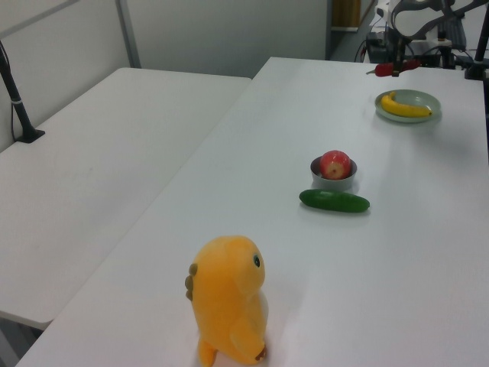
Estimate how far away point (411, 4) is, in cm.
113.4
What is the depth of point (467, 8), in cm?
104.2
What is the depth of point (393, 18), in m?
1.29
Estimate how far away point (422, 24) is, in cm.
113.2
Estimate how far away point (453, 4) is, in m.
1.05
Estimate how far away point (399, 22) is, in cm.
116.7
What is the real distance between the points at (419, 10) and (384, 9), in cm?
21.5
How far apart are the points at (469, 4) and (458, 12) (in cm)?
3.2
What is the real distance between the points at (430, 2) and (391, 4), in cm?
20.0
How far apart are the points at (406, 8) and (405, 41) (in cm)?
20.9
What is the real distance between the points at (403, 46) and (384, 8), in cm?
12.0
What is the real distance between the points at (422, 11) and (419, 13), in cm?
1.0
